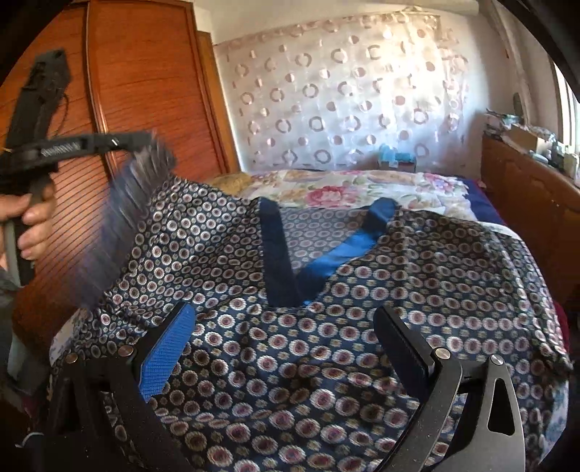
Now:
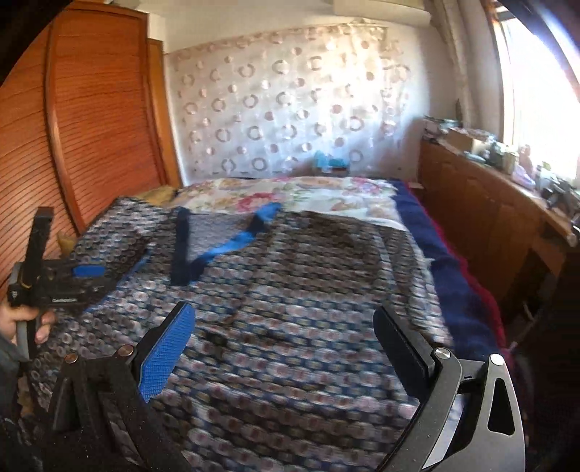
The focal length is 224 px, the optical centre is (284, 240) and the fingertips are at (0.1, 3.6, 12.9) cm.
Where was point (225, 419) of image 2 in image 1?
out of view
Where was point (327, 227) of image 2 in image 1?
[454, 232]
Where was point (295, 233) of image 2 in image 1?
[421, 238]
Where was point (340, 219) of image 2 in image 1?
[466, 223]
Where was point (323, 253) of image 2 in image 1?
[458, 265]
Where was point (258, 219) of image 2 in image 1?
[376, 218]
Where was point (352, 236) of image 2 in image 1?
[485, 245]
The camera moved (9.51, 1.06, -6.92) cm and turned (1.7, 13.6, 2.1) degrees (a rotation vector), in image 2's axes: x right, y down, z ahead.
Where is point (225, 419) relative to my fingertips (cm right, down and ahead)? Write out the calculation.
In image 1: out of view, so can't triangulate
Depth by eye ≈ 12.4 cm
Right of the camera ≈ -4.4 cm
Down from the camera ≈ 13.5 cm
From the fingertips = (right, down, depth) - fingertips = (-4.4, 13.5, 12.4) - (0.1, 3.6, 12.9) = (-4.5, 9.9, -0.5) cm
Would the fingertips close on that exact spot? no
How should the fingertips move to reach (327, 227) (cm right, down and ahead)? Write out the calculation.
In image 1: (454, 232)
Lens distortion: too large to triangulate
Depth by eye ≈ 34.8 cm
Right of the camera ≈ 6.9 cm
Down from the camera ≈ -2.1 cm
From the fingertips = (right, down, depth) - fingertips = (6.9, -2.1, 34.8) - (0.1, 3.6, 12.9) = (6.8, -5.7, 21.9) cm
Would the fingertips close on that exact spot? no
